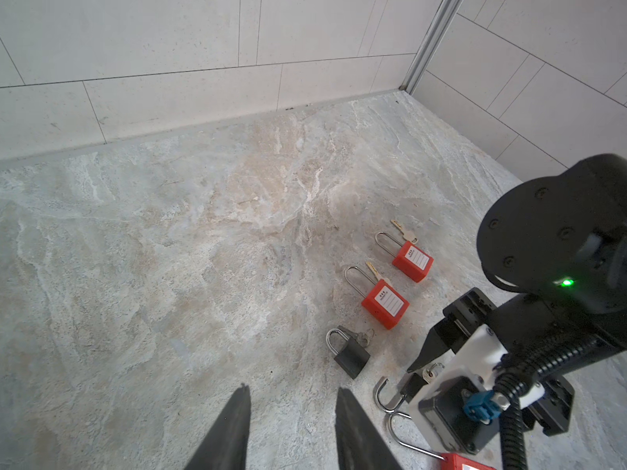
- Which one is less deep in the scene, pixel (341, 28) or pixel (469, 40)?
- pixel (341, 28)
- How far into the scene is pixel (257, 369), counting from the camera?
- about 10.2 in
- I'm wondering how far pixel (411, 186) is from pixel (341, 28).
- about 13.2 in
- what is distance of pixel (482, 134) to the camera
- about 29.7 in
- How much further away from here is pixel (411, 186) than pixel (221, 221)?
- about 6.8 in
